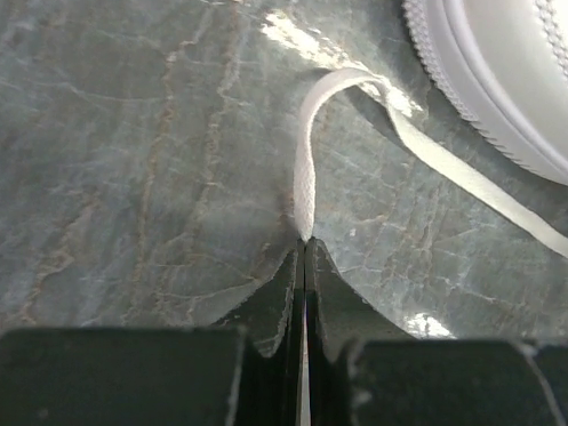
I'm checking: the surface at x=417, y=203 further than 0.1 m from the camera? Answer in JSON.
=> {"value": true}
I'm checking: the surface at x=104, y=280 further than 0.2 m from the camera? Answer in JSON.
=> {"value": false}
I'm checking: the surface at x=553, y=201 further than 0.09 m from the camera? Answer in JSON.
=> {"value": true}
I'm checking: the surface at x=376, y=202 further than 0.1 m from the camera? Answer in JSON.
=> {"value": true}
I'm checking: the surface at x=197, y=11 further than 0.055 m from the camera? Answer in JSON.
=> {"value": true}
